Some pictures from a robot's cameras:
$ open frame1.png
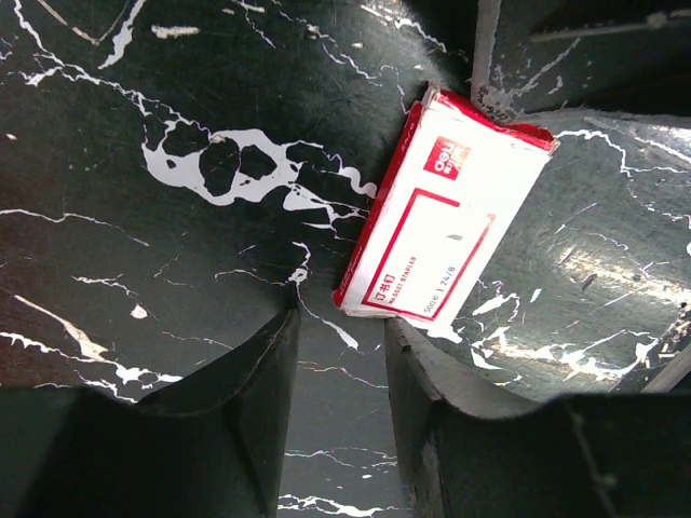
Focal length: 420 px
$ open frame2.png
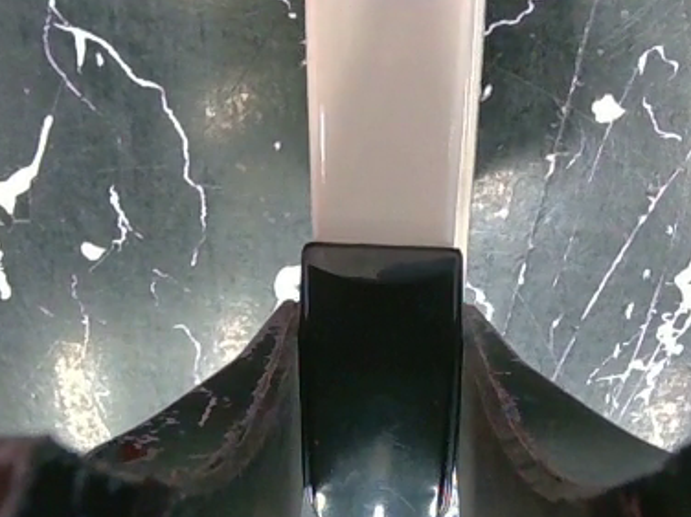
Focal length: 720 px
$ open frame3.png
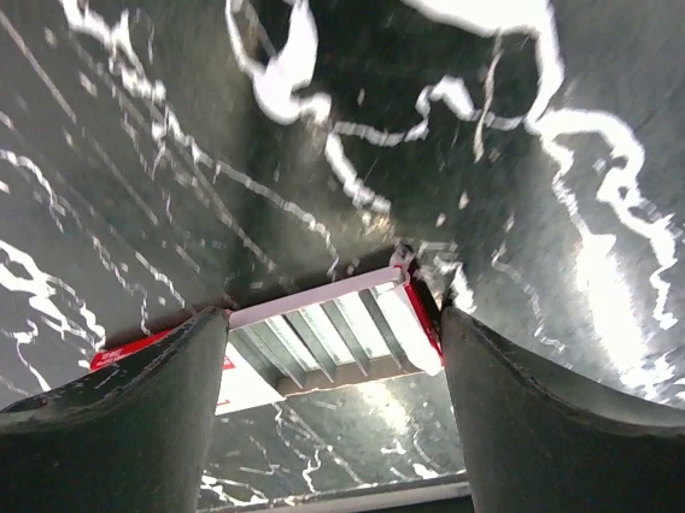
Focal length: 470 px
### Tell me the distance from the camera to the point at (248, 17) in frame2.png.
Approximately 6.1 in.

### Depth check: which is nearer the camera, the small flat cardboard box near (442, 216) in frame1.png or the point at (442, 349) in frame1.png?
The small flat cardboard box near (442, 216) in frame1.png.

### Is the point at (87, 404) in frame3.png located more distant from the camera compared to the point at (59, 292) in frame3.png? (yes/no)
No.

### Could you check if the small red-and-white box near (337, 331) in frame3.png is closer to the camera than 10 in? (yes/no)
Yes.

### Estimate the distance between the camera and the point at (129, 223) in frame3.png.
Approximately 5.7 in.

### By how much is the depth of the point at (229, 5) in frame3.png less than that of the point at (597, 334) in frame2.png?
3.4 in.

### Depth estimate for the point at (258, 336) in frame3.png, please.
Approximately 6.4 in.

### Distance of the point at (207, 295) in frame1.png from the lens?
Approximately 5.7 in.

